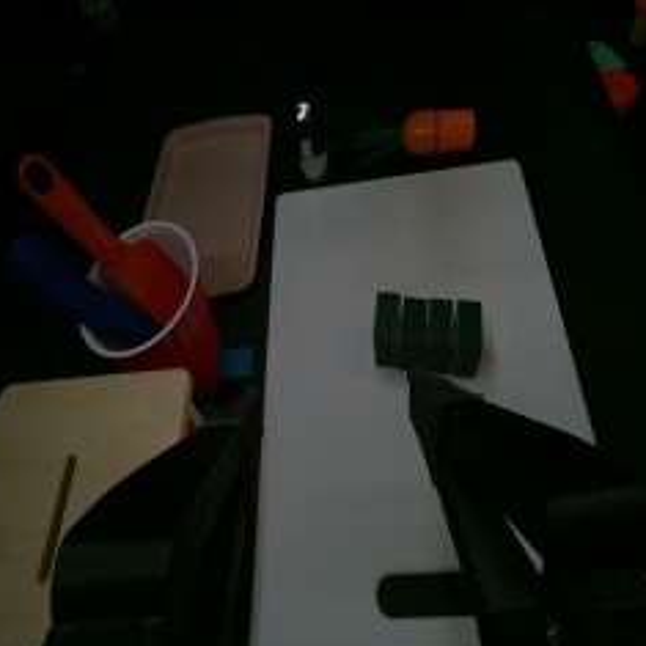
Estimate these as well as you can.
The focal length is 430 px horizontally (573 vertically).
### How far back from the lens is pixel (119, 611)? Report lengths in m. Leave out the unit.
0.069

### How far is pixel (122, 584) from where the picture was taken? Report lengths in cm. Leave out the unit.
6.9

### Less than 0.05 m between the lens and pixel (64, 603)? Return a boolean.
false

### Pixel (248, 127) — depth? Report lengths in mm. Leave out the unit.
539

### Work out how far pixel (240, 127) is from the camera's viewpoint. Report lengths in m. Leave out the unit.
0.541

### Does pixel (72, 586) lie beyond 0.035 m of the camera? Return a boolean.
true

